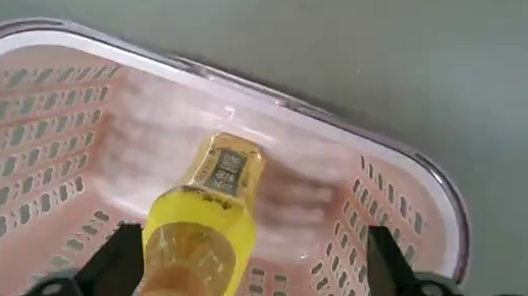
sideways offset of the yellow drink at (201, 236) from fingertips: Left by 31 mm
fingertips to the pink basket at (414, 160): 100 mm
the yellow drink at (201, 236) axial distance ahead of gripper: 41 mm
